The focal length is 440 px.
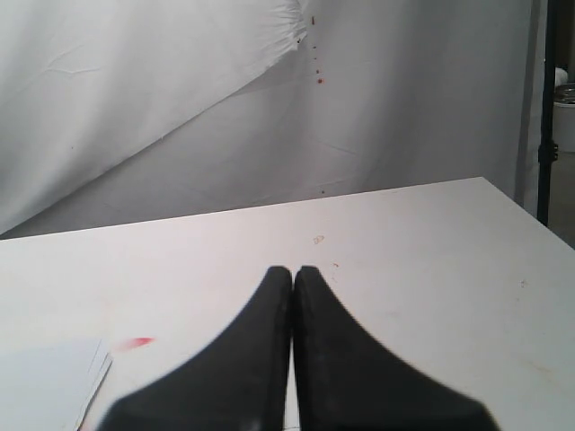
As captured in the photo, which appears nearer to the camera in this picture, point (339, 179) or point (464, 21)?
point (464, 21)

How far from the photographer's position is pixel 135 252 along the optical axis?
61.9 centimetres

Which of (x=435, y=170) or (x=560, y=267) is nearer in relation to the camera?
(x=560, y=267)

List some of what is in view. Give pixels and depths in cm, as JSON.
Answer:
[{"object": "paper", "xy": [46, 381], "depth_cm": 40.4}]

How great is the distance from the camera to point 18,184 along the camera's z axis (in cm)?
94.8

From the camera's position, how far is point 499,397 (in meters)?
0.336

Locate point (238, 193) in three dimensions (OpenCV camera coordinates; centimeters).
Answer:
(-10.7, -0.8, 99.4)

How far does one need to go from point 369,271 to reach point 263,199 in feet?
1.710

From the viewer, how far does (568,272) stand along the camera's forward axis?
1.535ft

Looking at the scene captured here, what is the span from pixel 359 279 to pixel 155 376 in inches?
9.15

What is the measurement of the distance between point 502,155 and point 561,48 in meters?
0.251

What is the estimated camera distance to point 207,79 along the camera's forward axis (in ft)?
2.856

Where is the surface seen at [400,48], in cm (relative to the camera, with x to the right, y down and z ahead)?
(22.5, -29.5, 88.1)

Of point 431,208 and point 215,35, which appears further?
point 215,35

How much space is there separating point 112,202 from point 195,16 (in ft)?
1.443

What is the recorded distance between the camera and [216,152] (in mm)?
945

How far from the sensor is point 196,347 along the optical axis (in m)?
0.425

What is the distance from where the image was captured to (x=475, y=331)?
0.402m
